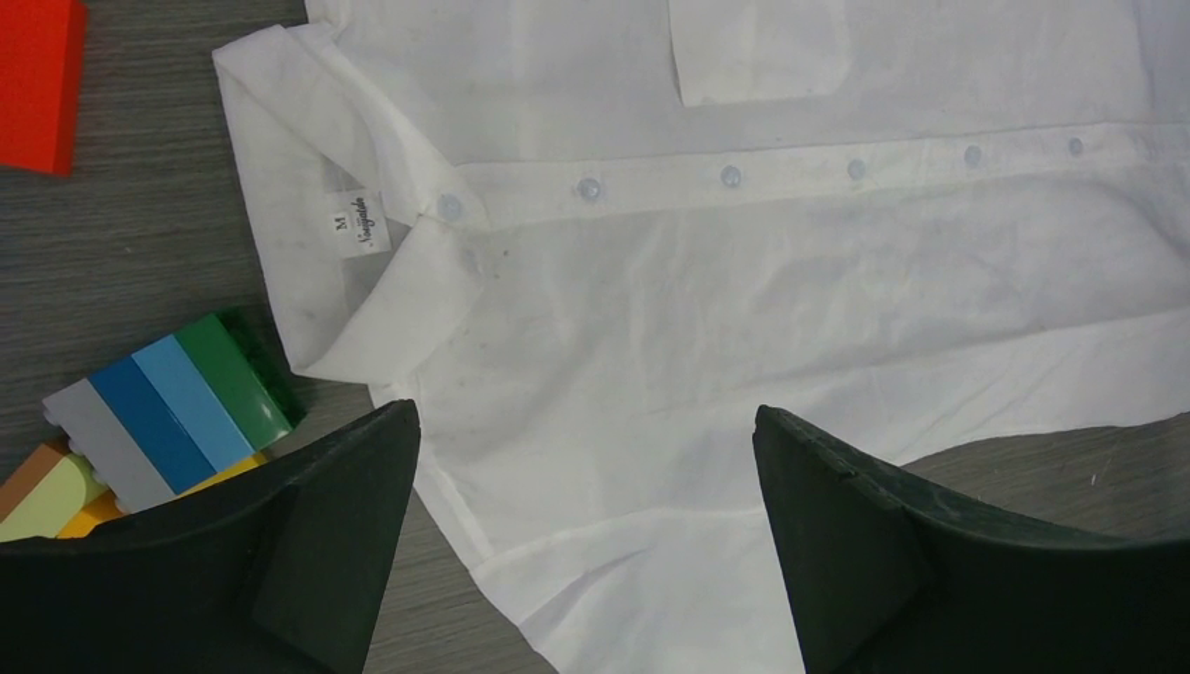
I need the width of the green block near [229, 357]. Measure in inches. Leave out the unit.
1.1
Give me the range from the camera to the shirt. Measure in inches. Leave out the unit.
13.2
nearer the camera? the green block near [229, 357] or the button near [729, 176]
green block
